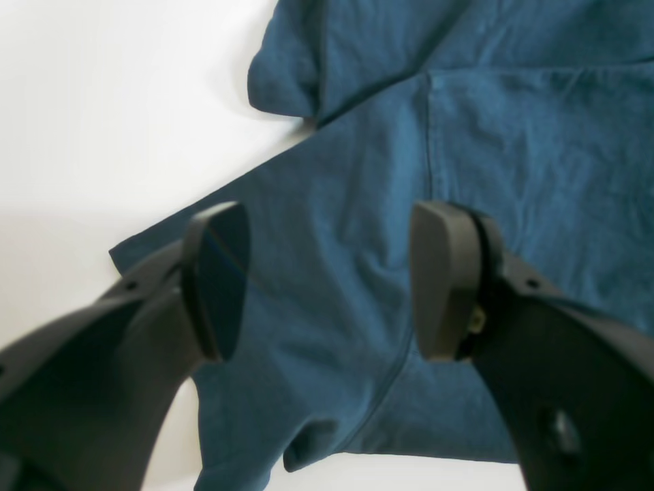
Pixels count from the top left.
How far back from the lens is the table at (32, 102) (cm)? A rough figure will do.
21 cm
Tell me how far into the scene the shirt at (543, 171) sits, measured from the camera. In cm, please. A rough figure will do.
21 cm
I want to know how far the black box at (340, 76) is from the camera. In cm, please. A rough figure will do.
Not in this picture
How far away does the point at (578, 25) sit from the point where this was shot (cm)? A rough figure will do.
21 cm
